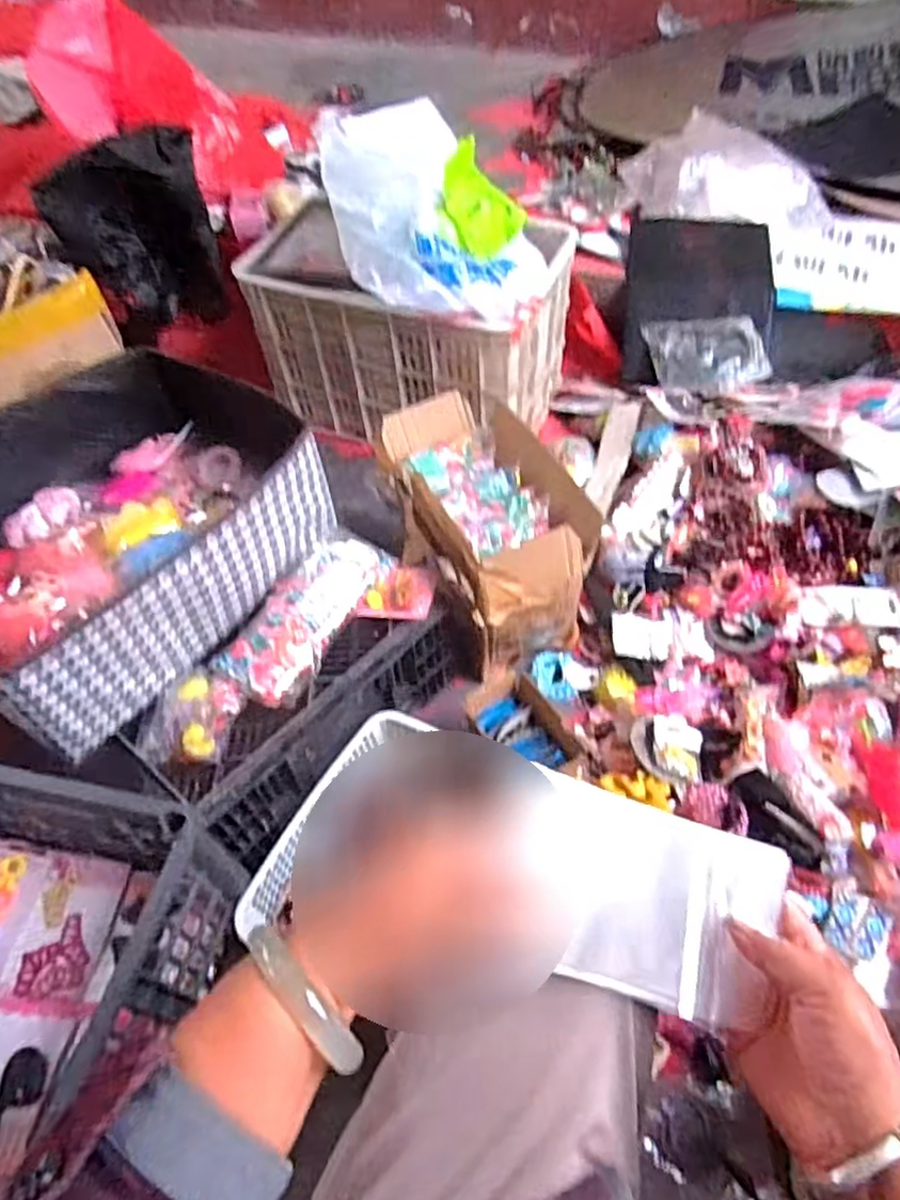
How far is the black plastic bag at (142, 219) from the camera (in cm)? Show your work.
Edges: (102, 139), (154, 337)
True size ≈ 39.3 cm
Size in pixels = sqrt((154 - 102)^2 + (337 - 139)^2) = 205 px
Focal length ≈ 700 px
Distance = focal length * true size / size in pixels = 700 * 39.3 / 205 = 134.2 cm
